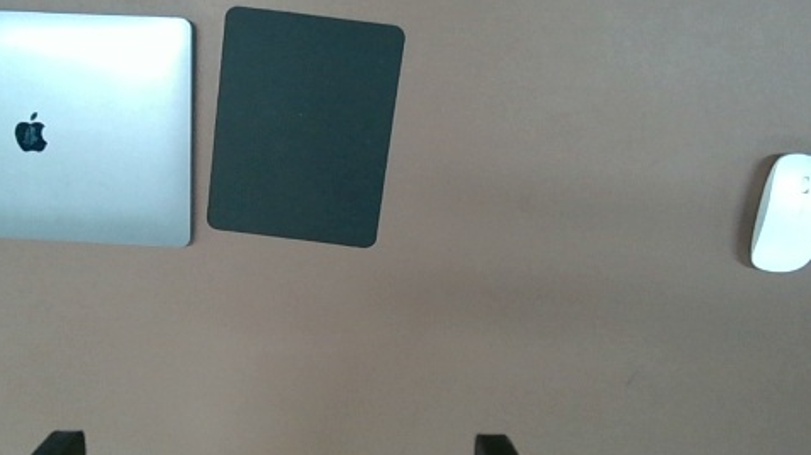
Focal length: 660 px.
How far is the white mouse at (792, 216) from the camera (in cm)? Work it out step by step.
Real size: about 11.0 cm
Endpoints: (779, 270), (808, 155)
Apparent size = sqrt((808 - 779)^2 + (270 - 155)^2) = 119 px
Depth = focal length * real size / apparent size = 660 * 11.0 / 119 = 61.0 cm
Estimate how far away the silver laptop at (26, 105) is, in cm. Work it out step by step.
Real size: about 20.9 cm
Endpoints: (21, 236), (30, 12)
Apparent size = sqrt((30 - 21)^2 + (236 - 12)^2) = 224 px
Depth = focal length * real size / apparent size = 660 * 20.9 / 224 = 61.6 cm
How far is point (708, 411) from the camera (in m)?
0.667
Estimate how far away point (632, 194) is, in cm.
62.3
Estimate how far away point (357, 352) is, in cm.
65.7
